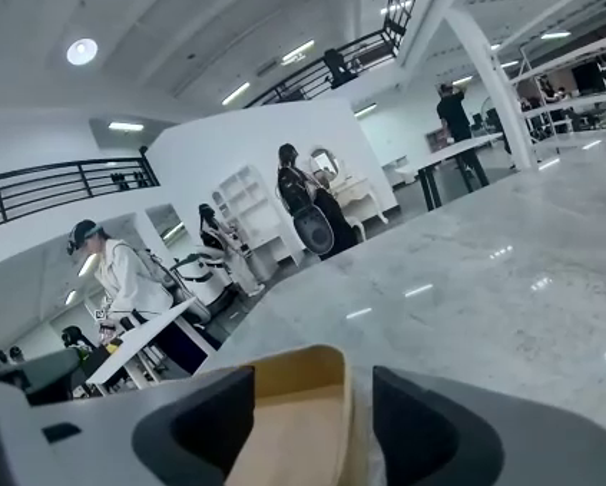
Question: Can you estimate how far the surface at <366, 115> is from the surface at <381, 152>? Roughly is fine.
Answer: around 100 centimetres

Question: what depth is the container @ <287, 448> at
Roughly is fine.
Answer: around 13 centimetres

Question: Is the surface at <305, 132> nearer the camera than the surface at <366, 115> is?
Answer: yes

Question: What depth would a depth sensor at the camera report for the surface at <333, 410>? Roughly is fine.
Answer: around 15 centimetres

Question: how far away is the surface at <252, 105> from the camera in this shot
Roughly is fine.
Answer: around 479 centimetres

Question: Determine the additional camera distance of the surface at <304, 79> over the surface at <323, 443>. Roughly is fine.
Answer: around 447 centimetres

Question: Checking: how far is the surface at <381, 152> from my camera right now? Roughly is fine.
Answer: around 507 centimetres

